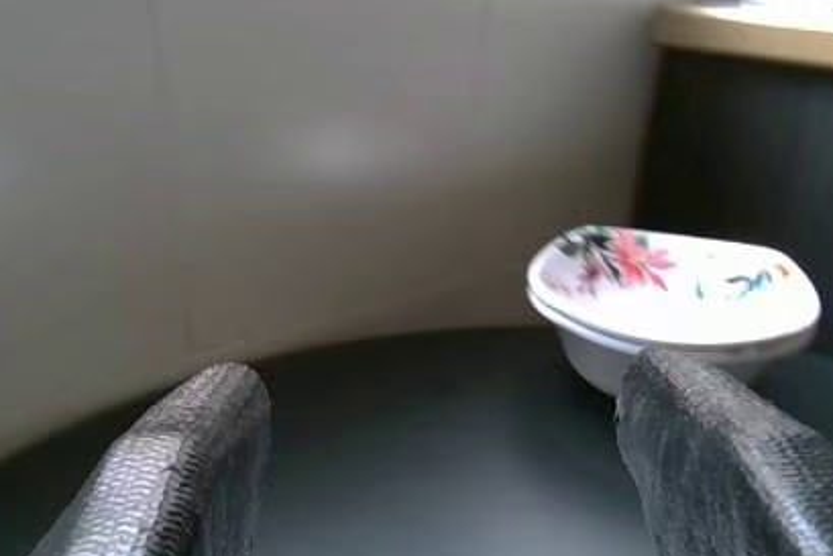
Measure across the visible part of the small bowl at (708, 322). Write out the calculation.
True size: about 12.0 cm
Opposite edges: (529, 300), (811, 335)
Size in the image = sqrt((811 - 529)^2 + (335 - 300)^2) = 284 px
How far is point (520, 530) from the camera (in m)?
0.315
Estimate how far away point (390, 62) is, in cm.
43.9
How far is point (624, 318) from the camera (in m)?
0.432
